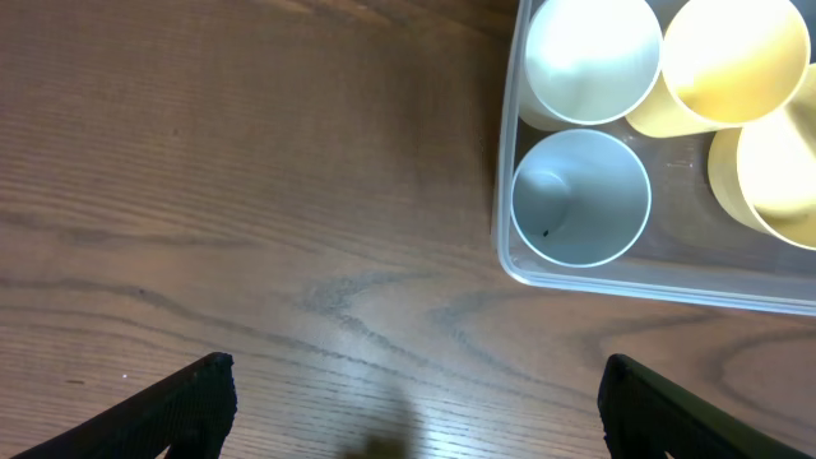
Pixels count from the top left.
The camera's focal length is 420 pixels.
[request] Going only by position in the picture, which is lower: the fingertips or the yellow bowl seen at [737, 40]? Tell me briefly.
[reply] The fingertips are lower in the picture.
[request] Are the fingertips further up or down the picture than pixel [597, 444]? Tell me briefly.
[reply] The fingertips are further up in the picture.
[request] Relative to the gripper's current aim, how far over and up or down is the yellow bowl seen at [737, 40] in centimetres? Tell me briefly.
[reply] Jog 19.1 centimeters to the right and 6.6 centimeters up.
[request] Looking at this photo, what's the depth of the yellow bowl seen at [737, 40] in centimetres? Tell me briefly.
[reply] That's 23.9 centimeters.
